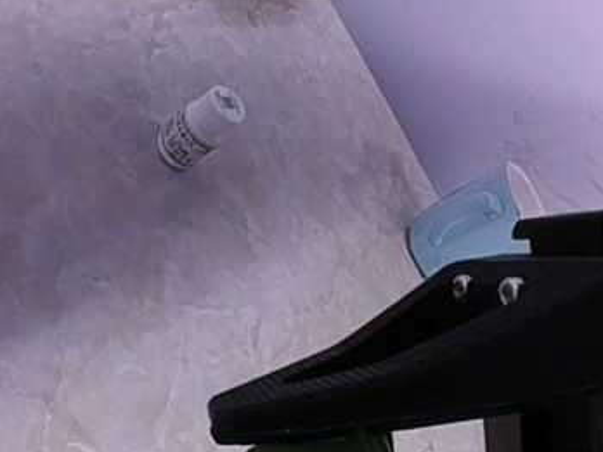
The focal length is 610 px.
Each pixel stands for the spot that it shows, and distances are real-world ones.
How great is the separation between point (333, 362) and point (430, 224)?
421 millimetres

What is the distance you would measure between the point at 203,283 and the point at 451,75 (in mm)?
463

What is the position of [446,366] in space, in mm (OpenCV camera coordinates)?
(24, 24, 100)

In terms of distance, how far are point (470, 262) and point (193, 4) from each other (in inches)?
14.66

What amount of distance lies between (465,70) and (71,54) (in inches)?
18.79

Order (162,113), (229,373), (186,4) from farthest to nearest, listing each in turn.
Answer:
(186,4)
(162,113)
(229,373)

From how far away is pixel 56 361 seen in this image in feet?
0.812

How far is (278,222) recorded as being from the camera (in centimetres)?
41.1

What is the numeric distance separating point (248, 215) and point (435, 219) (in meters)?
0.201

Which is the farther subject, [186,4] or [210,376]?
[186,4]

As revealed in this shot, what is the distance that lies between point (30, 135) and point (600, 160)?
574 mm

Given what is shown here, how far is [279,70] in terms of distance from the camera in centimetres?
50.0

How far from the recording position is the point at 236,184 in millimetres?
394

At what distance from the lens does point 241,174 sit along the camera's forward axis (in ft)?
1.323

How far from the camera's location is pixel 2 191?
0.260 metres

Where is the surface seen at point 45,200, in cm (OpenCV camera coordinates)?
(-12.3, -1.3, 27.8)

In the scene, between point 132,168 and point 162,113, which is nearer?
point 132,168

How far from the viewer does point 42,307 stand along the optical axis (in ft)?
0.832

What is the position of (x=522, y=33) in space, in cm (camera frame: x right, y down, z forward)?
(24.5, -21.4, 62.8)

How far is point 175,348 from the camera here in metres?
0.302

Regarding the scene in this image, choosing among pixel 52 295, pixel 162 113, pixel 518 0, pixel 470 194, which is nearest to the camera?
pixel 52 295

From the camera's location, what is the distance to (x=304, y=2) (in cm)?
59.4

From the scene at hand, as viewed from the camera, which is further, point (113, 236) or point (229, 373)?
point (229, 373)
